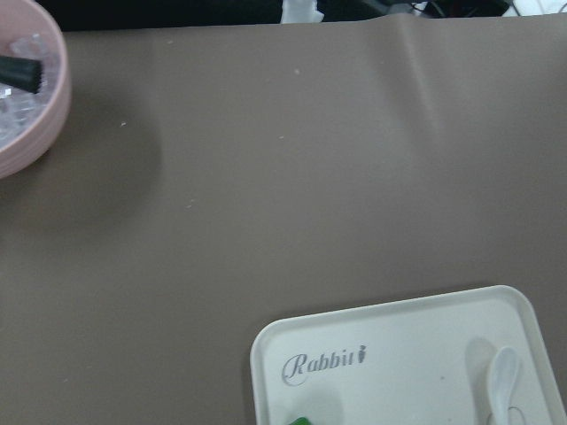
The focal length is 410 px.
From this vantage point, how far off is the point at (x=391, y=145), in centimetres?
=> 50.0 centimetres from the camera.
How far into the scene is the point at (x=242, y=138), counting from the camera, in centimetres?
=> Its depth is about 47.7 centimetres.
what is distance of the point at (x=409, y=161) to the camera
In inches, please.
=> Approximately 19.5 inches.
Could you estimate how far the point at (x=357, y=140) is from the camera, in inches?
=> Close to 19.5 inches.
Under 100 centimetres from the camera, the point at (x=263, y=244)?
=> yes
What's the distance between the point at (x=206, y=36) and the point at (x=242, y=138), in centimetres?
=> It's about 14.8 centimetres.
